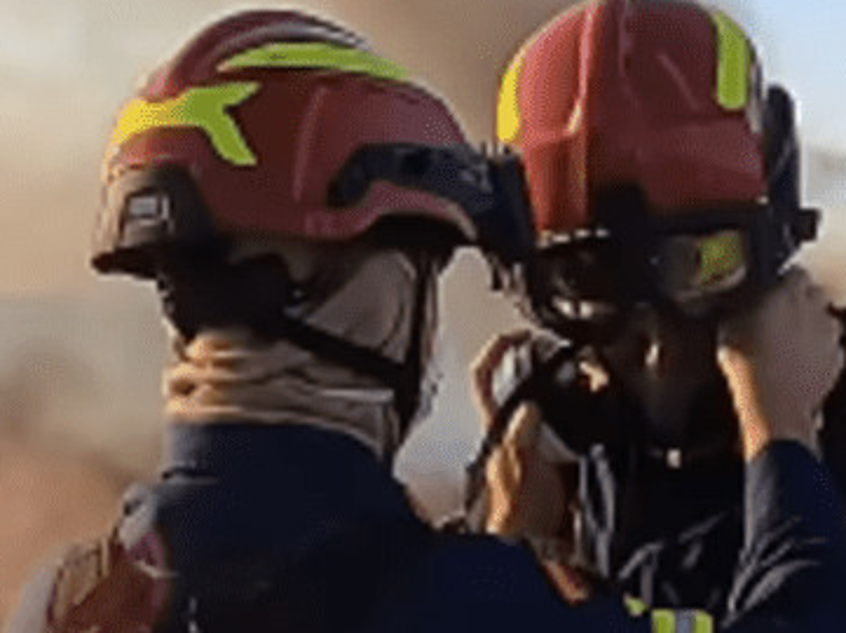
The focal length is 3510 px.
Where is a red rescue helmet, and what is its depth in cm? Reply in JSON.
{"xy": [280, 146], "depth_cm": 238.7}
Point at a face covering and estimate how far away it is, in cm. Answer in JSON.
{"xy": [308, 378], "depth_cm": 237.3}
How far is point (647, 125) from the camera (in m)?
2.683
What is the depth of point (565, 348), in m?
2.807
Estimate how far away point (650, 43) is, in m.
2.706
